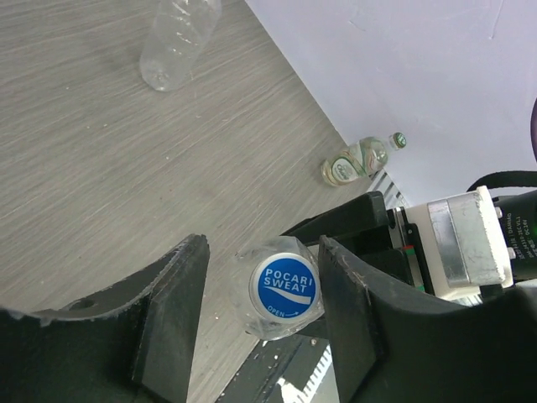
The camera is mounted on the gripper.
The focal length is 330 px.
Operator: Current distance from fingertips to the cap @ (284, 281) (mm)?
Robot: About 20 mm.
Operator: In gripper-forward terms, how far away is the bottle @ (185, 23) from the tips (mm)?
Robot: About 342 mm.
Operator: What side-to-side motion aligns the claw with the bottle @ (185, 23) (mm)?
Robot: Left by 95 mm.
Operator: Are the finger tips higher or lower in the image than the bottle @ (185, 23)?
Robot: Lower.
